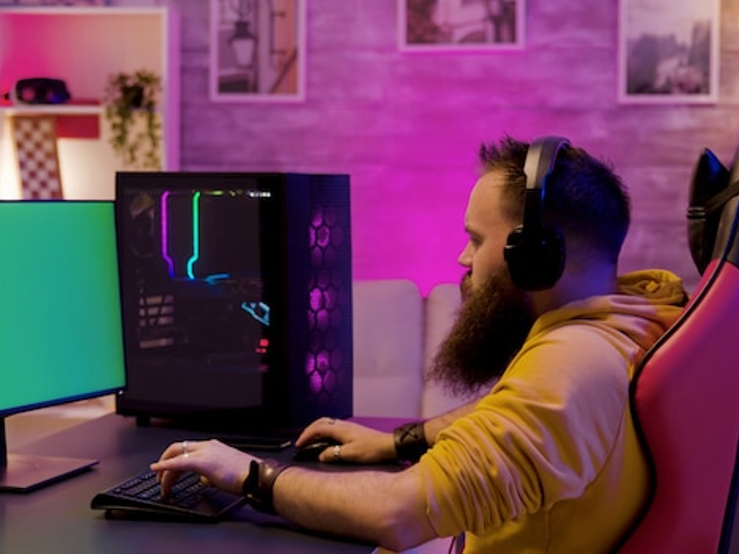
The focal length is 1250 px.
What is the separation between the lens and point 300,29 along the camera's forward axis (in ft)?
14.8

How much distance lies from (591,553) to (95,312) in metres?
1.01

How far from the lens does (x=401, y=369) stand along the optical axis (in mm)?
3649

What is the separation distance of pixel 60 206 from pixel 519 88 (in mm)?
2613

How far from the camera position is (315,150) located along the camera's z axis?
456 cm

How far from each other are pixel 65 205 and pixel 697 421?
115 cm

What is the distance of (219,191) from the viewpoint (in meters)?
2.55

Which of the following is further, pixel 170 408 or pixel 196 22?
pixel 196 22

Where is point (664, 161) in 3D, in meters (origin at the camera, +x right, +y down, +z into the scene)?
(1.03, -0.41, 4.42)

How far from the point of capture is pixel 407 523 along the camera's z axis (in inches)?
62.9

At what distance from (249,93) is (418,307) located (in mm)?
1247

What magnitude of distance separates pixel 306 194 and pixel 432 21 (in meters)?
2.08

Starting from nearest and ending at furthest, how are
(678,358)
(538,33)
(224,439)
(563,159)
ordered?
(678,358) < (563,159) < (224,439) < (538,33)

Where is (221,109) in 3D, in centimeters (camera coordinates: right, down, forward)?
(-54, -62, 459)

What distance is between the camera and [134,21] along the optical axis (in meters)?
4.57

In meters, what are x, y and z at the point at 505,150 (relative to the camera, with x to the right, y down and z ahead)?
(0.21, -0.19, 1.91)

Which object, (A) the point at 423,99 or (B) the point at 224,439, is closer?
(B) the point at 224,439

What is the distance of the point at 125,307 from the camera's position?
2.57 meters

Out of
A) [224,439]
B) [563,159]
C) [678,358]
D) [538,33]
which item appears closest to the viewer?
[678,358]

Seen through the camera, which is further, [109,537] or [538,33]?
[538,33]

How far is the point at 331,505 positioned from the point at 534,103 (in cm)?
301

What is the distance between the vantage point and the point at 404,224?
14.9 ft

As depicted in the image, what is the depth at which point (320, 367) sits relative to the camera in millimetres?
2592
